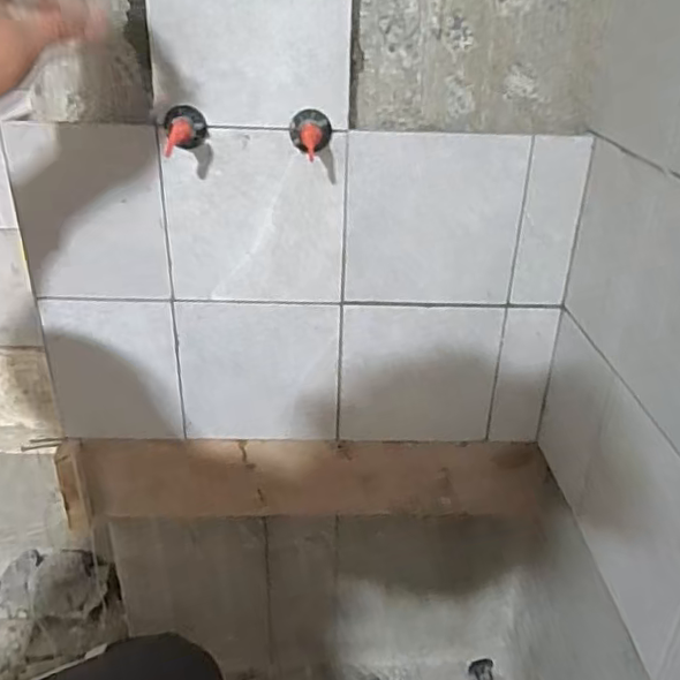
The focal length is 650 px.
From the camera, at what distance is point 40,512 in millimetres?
927

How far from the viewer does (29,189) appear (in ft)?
1.748

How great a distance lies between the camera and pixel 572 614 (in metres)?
0.687

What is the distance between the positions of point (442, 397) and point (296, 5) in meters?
0.363

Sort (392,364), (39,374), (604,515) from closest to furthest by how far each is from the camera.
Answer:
(604,515)
(392,364)
(39,374)

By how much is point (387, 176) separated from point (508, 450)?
1.001 ft

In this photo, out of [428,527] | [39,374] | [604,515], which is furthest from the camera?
[39,374]

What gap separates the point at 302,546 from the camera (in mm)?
743

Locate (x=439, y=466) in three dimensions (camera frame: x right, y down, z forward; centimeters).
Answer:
(10.3, 13.1, 67.7)

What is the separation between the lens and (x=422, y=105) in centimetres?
53.3

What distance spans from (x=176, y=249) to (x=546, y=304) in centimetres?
33.1

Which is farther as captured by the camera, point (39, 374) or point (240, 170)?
point (39, 374)

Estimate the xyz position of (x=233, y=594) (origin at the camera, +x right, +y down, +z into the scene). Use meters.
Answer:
(-0.125, 0.299, 0.770)

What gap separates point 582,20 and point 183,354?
0.433 meters

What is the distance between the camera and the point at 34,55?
0.372 m

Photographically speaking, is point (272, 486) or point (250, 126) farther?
point (272, 486)

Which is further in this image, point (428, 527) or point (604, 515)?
point (428, 527)

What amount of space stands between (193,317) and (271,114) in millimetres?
192

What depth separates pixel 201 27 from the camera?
48.2 cm

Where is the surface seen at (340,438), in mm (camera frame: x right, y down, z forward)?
(1, 98, 652)

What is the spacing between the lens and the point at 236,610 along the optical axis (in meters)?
0.782

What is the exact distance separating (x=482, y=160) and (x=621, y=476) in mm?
267

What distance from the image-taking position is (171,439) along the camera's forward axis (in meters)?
0.644
